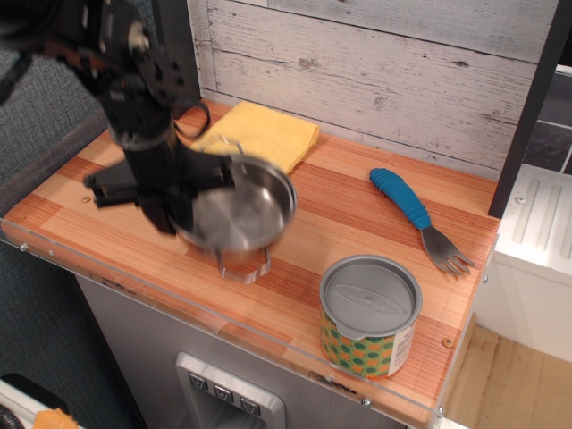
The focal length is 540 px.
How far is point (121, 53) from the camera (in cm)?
27.6
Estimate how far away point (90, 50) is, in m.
0.25
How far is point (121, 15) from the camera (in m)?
0.27
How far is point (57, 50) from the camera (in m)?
0.25
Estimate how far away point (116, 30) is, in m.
0.27
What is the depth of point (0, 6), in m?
0.20
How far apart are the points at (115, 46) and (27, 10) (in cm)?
6.6
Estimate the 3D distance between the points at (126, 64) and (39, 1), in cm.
8.0
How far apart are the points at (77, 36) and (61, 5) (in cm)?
3.5
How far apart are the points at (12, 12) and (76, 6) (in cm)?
4.1
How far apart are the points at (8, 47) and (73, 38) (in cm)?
3.8
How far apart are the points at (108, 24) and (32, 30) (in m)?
0.05
